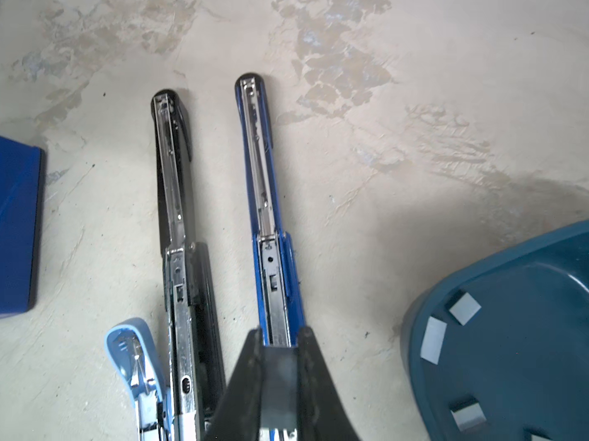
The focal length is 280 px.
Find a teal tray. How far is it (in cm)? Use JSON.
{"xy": [490, 261], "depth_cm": 15.1}
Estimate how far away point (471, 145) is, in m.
0.238
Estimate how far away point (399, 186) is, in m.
0.236
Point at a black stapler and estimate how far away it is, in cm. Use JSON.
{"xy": [173, 168], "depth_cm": 23.8}
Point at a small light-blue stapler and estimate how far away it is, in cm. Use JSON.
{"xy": [133, 353], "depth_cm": 20.3}
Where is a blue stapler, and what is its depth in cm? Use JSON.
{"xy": [258, 150], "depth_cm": 23.1}
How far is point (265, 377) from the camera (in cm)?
8.1
